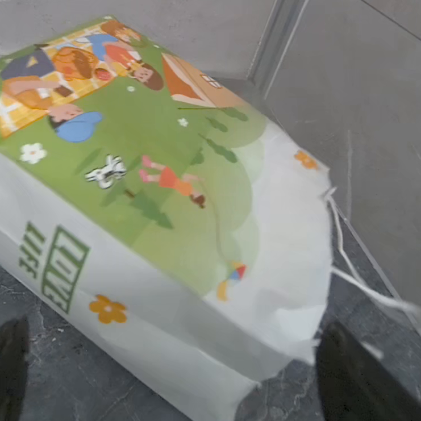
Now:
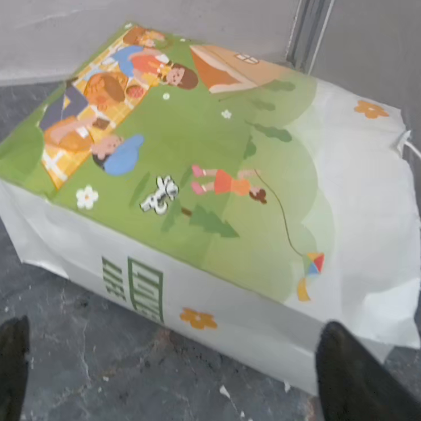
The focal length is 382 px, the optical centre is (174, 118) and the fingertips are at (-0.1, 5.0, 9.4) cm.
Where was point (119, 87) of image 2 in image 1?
[88, 65]
